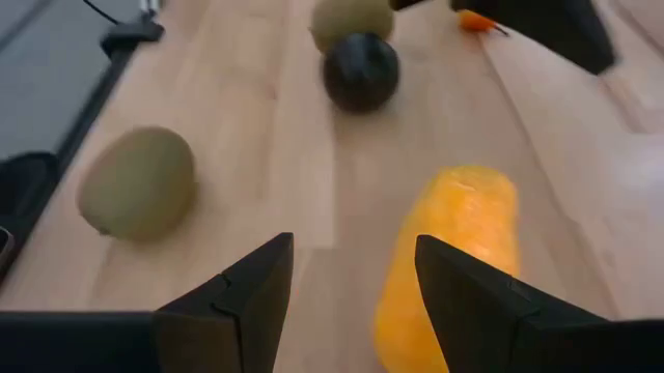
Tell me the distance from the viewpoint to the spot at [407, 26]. 33.1 cm.
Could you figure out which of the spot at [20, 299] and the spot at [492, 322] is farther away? The spot at [20, 299].
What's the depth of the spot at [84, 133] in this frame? 26.8 cm.
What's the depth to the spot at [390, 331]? 12.8 cm.
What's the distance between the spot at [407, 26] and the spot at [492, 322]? 32.8 cm.
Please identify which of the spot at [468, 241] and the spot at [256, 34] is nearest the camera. The spot at [468, 241].
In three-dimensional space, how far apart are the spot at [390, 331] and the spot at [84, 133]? 27.9 cm.
